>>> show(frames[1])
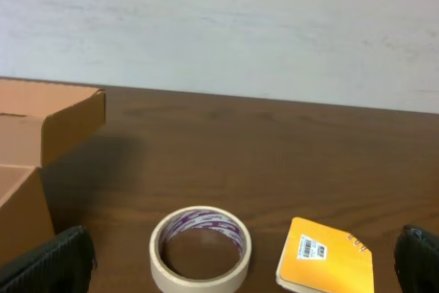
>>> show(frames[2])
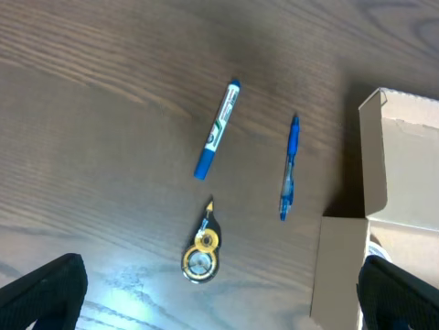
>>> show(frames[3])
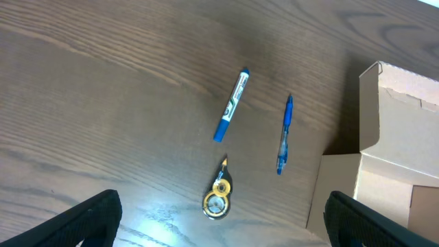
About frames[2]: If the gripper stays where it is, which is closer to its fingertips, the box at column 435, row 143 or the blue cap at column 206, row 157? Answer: the blue cap
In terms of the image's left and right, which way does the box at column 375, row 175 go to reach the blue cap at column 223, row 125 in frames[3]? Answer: left
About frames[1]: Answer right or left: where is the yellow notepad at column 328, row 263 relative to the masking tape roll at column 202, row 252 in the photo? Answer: right
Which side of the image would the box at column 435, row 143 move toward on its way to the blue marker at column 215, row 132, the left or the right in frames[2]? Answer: left
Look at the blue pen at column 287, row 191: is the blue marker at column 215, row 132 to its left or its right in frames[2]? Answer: left
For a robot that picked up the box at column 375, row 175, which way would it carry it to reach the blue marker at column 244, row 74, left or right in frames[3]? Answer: left
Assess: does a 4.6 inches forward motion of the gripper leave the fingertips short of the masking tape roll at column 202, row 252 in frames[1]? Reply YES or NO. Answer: YES
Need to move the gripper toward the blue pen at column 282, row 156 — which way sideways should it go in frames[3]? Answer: right
